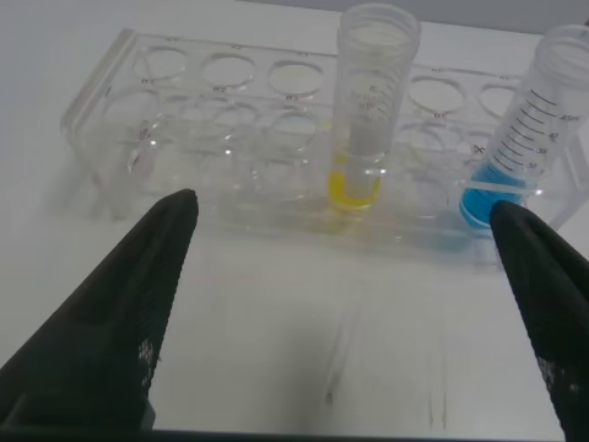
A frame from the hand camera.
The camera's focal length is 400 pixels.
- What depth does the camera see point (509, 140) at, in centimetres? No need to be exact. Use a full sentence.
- The camera is separated from point (509, 140) by 17 cm.
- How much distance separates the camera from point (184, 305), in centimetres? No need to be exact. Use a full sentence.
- Point (184, 305) is at a depth of 21 cm.
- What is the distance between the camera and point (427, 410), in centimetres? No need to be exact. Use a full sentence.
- The z-distance from the camera to point (427, 410) is 18 cm.
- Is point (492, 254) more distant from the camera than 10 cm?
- yep
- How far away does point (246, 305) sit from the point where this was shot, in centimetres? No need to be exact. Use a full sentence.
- Point (246, 305) sits 21 cm from the camera.
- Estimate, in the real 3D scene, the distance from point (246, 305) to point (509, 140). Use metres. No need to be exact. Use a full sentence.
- distance from point (246, 305) to point (509, 140) is roughly 0.15 m
